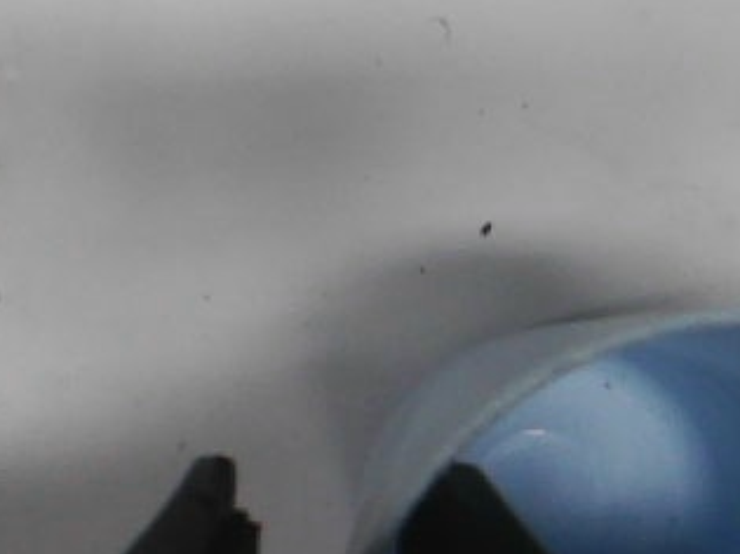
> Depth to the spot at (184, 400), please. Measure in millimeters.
176 millimeters
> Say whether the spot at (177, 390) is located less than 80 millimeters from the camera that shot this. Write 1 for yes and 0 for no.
0
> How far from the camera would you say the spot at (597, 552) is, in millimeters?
185 millimeters
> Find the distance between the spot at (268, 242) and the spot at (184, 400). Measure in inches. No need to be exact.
1 inch
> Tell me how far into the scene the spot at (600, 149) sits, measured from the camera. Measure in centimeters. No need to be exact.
18 centimeters
